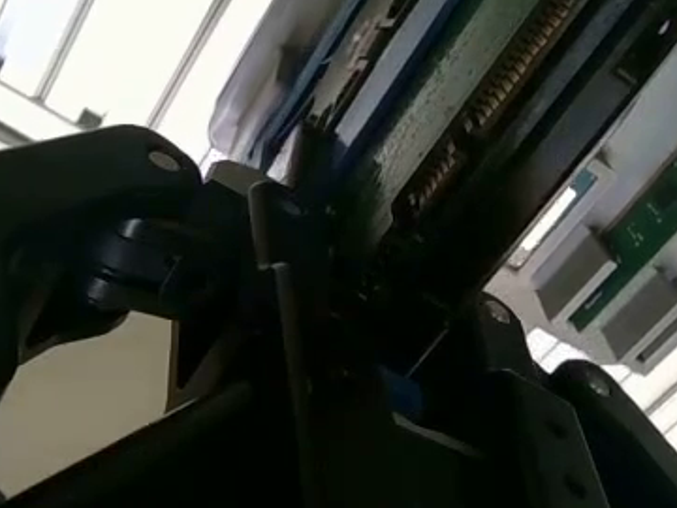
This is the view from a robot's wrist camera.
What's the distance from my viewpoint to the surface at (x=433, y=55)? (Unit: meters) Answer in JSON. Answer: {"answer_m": 0.135}
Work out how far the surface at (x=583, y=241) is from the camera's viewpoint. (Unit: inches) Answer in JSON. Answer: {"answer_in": 11.5}
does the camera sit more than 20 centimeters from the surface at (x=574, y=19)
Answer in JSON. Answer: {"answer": false}
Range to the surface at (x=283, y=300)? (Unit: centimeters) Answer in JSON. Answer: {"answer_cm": 9.6}
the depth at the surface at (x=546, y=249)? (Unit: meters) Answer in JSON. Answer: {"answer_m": 0.294}
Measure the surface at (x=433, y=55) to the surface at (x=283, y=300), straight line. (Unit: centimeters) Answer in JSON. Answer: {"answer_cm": 6.3}
